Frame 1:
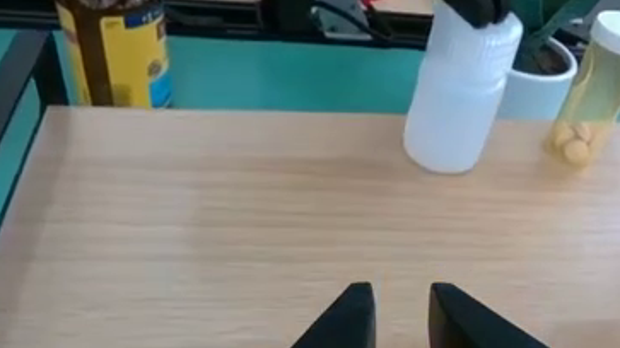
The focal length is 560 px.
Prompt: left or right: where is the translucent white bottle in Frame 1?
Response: right

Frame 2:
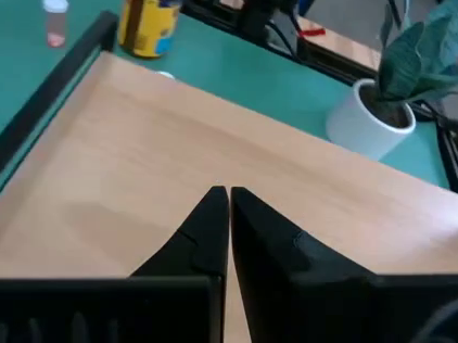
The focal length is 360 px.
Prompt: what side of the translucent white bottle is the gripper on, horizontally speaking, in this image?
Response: right

